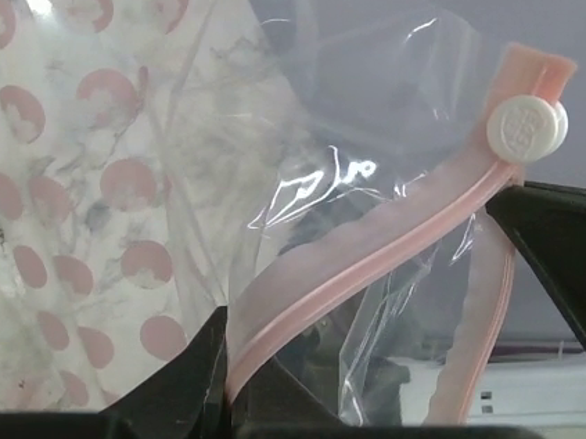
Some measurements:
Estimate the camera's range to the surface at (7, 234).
The surface at (7, 234) sits about 34.2 cm away.

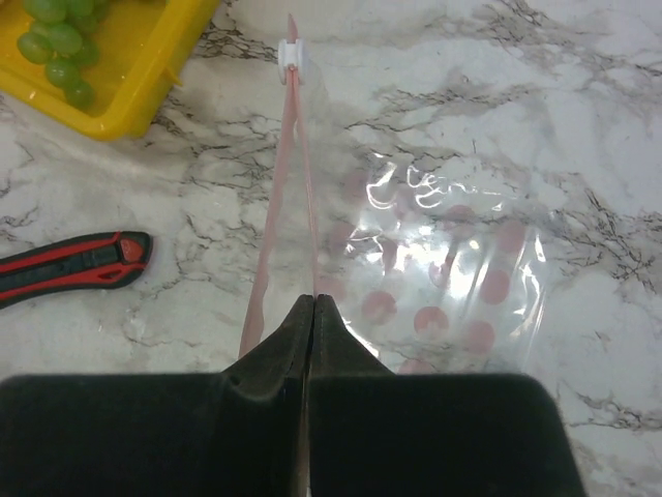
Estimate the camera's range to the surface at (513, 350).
The surface at (513, 350) sits about 31.1 cm away.

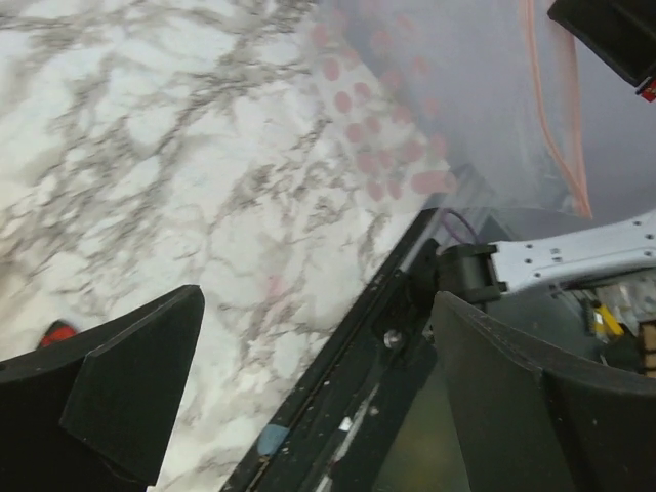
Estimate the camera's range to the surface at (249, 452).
The surface at (249, 452) sits about 42.2 cm away.

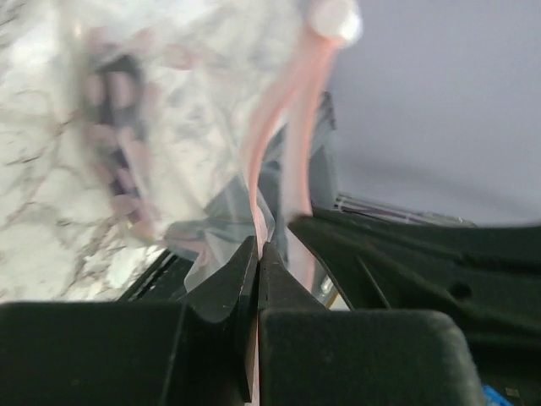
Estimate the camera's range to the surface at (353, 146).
The surface at (353, 146) sits about 74.6 cm away.

